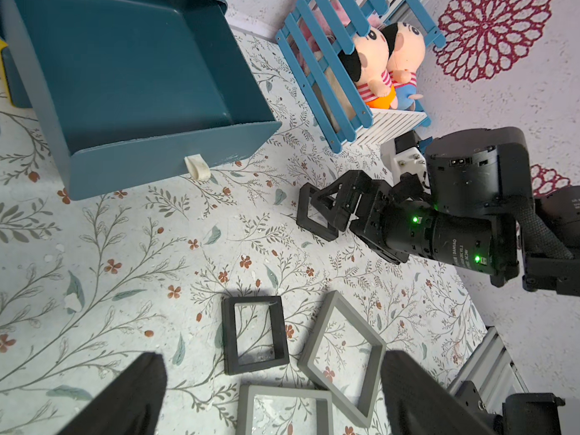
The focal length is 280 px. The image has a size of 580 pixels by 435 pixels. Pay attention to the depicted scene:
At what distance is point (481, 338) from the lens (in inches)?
24.16

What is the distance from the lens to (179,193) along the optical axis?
1.070 feet

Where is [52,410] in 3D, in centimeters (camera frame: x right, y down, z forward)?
(-17.5, 13.3, 20.3)

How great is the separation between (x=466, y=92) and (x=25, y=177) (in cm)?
82.6

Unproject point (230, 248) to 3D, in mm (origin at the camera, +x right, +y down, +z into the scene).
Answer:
(-74, 35, 340)

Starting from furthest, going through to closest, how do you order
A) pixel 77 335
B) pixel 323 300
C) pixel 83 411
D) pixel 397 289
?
pixel 397 289 → pixel 323 300 → pixel 77 335 → pixel 83 411

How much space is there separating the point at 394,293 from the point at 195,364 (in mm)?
354

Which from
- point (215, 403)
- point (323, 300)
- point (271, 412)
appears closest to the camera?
point (215, 403)

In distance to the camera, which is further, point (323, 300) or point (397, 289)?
point (397, 289)

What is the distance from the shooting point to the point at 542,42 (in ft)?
1.874

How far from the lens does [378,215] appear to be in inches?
13.13

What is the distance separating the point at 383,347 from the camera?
41.0cm

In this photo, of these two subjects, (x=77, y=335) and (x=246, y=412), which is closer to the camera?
(x=77, y=335)

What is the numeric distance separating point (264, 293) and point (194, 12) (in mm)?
311

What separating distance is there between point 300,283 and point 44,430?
27.1cm

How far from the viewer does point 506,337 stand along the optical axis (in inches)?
25.98

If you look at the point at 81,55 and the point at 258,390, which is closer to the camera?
the point at 81,55

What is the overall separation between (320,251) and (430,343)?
0.265m

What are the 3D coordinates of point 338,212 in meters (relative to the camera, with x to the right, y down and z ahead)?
(0.057, -0.006, 0.338)

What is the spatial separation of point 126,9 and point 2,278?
0.823 ft

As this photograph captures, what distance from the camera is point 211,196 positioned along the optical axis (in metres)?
0.352

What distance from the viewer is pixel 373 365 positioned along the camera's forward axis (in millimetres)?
394

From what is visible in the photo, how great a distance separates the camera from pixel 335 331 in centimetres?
38.9
